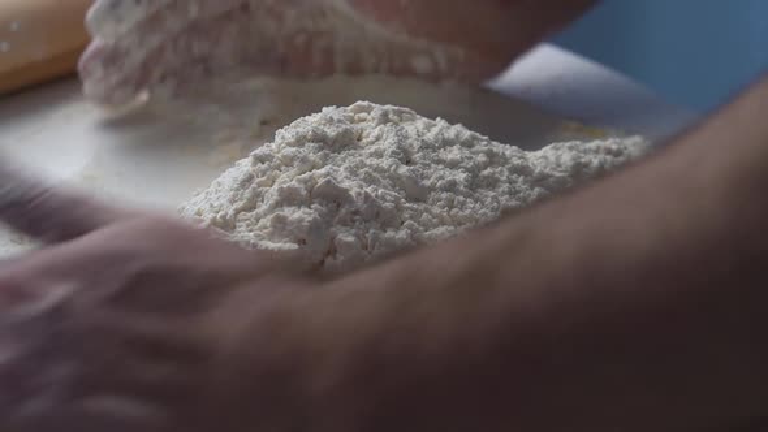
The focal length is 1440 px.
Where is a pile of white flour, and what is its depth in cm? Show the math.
Pixel: (384, 185)
Opposite edges: (181, 208), (646, 146)
Apparent size = sqrt((646 - 181)^2 + (208 - 146)^2) = 469 px
Real size ≈ 24.0 cm
Distance = focal length * real size / apparent size = 1440 * 24.0 / 469 = 73.7 cm
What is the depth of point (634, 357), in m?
0.51
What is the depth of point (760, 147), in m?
0.50
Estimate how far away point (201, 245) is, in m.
0.59
